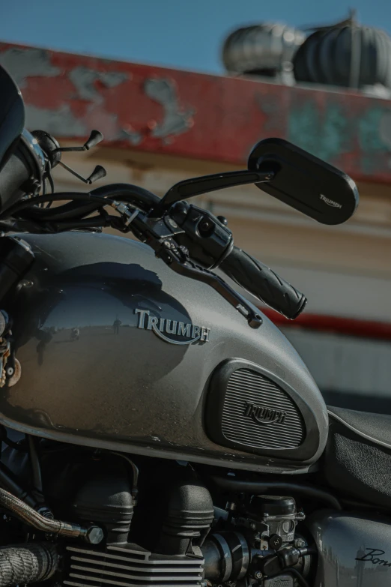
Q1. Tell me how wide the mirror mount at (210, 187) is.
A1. 1.6cm

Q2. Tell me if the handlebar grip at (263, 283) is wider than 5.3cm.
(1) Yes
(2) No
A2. 2

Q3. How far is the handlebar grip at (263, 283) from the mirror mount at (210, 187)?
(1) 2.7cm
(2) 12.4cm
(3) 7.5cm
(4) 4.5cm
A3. 2

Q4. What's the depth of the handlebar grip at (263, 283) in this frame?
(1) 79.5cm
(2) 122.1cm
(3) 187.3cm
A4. 2

